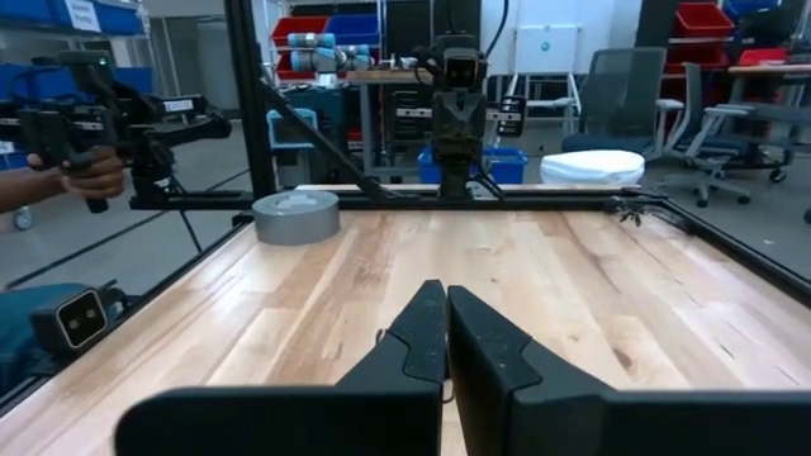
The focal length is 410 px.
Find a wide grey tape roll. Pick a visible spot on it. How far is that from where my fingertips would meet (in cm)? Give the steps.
Where the fingertips would meet: pixel (447, 300), depth ~ 10.9 cm
Wide grey tape roll: pixel (297, 219), depth ~ 61.0 cm
Forward = object depth - fingertip depth = 61.0 - 10.9 = 50.1 cm
Right of the fingertips ~ -17.5 cm
Down from the fingertips ~ -3.4 cm
Distance = sqrt(forward**2 + right**2 + down**2) = sqrt(50.1**2 + (-17.5)**2 + (-3.4)**2) = 53.2 cm
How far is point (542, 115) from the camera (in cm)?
499.2
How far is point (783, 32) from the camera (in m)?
3.651
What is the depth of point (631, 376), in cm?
33.8
